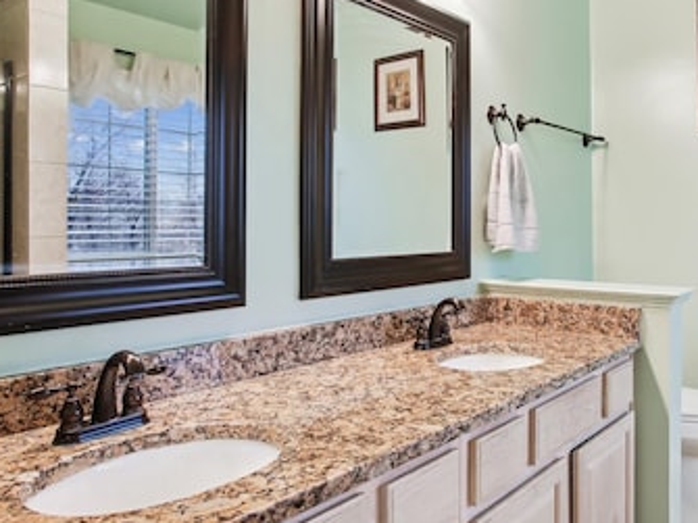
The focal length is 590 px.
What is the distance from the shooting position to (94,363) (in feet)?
3.90

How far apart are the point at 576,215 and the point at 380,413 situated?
1.89 metres

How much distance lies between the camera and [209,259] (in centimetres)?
135

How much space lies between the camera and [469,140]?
2034 millimetres

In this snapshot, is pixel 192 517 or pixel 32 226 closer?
pixel 192 517

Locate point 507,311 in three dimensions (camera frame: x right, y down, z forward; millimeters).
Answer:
(562, 174, 2030)

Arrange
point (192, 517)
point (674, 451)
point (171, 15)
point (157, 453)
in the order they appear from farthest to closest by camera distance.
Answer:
point (674, 451) > point (171, 15) > point (157, 453) > point (192, 517)

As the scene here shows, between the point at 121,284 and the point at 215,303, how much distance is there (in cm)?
20

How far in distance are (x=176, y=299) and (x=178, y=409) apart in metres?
0.23

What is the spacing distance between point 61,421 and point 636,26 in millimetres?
2731

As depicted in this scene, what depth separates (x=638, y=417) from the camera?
176cm

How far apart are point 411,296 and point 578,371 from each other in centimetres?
61

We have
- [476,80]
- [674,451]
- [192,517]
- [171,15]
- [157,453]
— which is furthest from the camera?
[476,80]

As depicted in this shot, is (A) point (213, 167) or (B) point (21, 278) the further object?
(A) point (213, 167)

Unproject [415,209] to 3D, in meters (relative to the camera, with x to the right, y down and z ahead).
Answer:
(0.22, -0.17, 1.88)

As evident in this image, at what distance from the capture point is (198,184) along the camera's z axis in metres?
1.33

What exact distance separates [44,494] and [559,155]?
224 centimetres

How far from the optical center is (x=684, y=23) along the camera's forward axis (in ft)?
8.03

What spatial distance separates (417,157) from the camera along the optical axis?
6.17 feet

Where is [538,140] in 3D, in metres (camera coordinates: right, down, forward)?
(0.80, -0.51, 2.38)

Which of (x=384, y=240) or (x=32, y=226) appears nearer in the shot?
(x=32, y=226)

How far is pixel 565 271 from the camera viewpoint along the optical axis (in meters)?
2.57

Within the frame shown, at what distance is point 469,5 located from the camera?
2030mm
